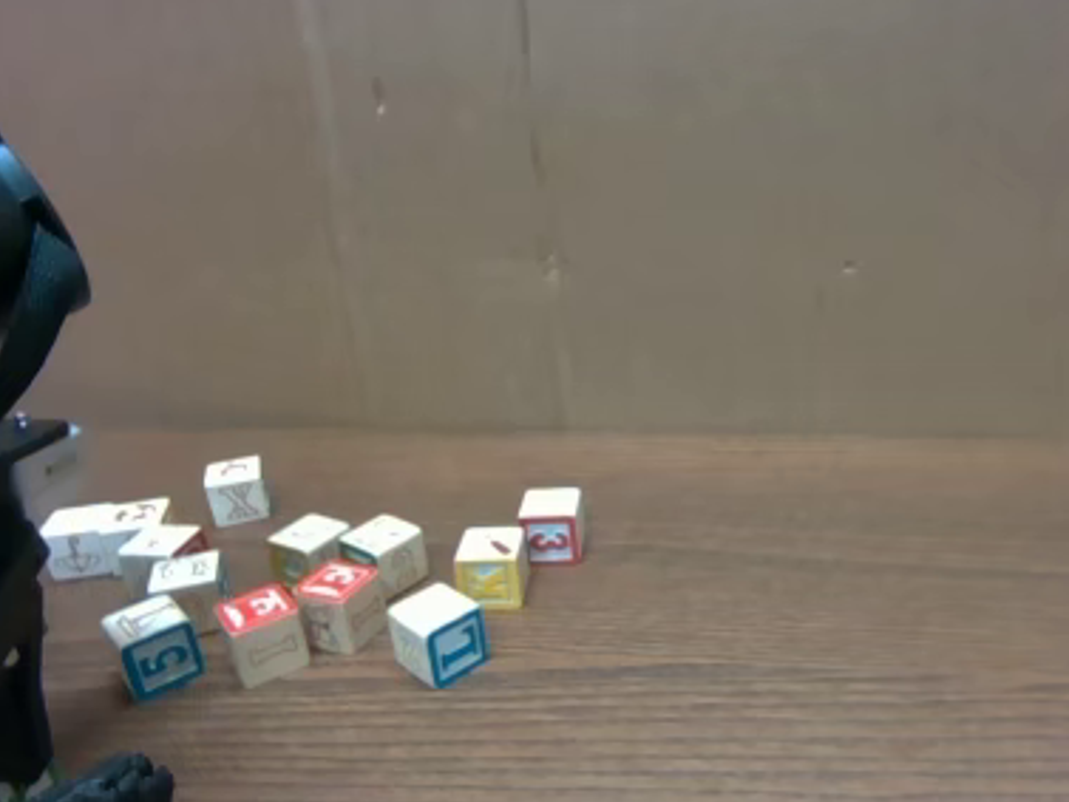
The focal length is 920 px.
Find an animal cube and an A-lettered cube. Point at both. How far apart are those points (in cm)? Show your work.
Animal cube: at (435, 619), depth ≈ 39.6 cm
A-lettered cube: at (491, 545), depth ≈ 45.1 cm
Offset across the image ≈ 3.1 cm
Depth offset = 45.1 - 39.6 = 5.5 cm
Distance = sqrt(offset across the image^2 + depth offset^2) = sqrt(3.1^2 + 5.5^2) = 6.3 cm
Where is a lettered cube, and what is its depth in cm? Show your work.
Location: (151, 639)
Edges: (137, 605), (175, 688)
Span in the image = sqrt((175 - 137)^2 + (688 - 605)^2) = 91 px
Real span ≈ 4.1 cm
Depth = focal length * real span / span in the image = 920 * 4.1 / 91 = 41.5 cm
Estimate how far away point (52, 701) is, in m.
0.41
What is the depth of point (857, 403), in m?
0.61
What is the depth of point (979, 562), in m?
0.47
